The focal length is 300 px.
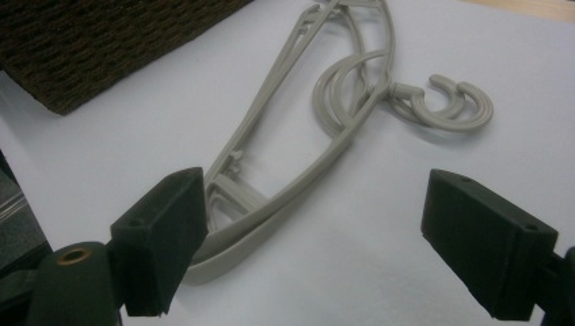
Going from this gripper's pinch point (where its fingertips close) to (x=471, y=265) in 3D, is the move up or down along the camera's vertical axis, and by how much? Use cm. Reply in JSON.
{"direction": "down", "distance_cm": 2.1}

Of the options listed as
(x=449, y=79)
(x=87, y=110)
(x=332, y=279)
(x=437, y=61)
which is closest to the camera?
(x=332, y=279)

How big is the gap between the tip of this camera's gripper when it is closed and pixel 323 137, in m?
0.155

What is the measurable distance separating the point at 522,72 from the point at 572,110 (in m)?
0.056

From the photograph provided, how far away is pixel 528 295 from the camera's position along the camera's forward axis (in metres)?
0.068

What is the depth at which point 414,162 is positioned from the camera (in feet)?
0.764

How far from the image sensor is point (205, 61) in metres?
0.364

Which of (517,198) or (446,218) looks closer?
(446,218)

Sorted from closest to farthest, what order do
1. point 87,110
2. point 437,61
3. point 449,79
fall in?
1. point 449,79
2. point 437,61
3. point 87,110

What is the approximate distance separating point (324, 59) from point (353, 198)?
0.596 feet

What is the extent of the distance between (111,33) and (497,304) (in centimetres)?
40.3

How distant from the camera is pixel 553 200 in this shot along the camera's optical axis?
198mm

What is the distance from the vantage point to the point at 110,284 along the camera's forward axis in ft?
0.174

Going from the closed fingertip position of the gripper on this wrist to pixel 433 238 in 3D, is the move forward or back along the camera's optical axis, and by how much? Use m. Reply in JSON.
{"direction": "back", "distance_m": 0.019}

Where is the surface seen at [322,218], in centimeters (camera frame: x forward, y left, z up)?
(21.5, -2.6, -4.0)

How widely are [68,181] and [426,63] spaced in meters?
0.369

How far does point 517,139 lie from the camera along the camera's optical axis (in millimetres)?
232

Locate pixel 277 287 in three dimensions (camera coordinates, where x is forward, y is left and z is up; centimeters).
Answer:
(19.0, 0.6, -8.0)

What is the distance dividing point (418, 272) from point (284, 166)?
0.125 m

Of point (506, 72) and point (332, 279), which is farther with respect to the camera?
point (506, 72)

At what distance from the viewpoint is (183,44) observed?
15.55 inches

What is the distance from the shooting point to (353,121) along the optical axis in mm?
259

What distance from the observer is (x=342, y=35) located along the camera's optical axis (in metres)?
0.356

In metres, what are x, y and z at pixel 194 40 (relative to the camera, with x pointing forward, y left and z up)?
(0.400, 0.126, 0.167)

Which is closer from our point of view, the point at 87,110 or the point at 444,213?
the point at 444,213

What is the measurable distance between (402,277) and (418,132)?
0.411ft

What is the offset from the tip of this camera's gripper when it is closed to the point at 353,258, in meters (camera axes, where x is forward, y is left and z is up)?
(0.082, -0.035, -0.057)
